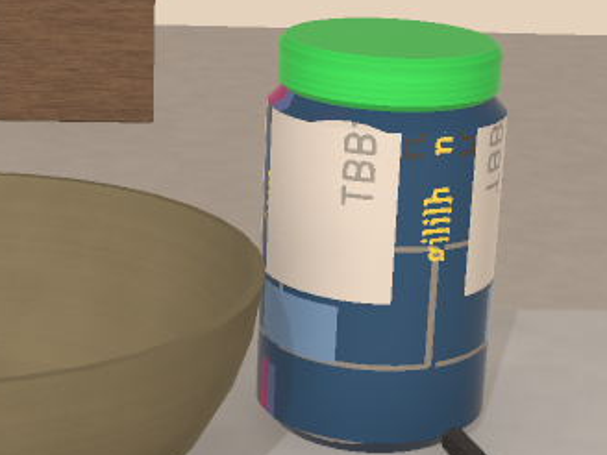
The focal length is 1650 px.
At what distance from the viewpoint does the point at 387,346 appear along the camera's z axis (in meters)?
0.48

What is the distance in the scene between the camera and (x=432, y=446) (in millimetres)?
499

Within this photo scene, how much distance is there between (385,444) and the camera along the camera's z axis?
486 millimetres

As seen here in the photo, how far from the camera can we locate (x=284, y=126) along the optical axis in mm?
473

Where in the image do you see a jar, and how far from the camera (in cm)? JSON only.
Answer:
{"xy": [380, 232], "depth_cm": 46.5}

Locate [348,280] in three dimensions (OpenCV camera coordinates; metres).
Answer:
(0.013, 0.015, 0.471)

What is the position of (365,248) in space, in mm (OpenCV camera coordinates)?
(18, 6, 467)

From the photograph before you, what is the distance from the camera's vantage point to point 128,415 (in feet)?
1.23

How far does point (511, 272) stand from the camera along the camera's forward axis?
9.068 ft

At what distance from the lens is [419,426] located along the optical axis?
48.6 centimetres

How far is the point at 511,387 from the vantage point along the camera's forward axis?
546 millimetres
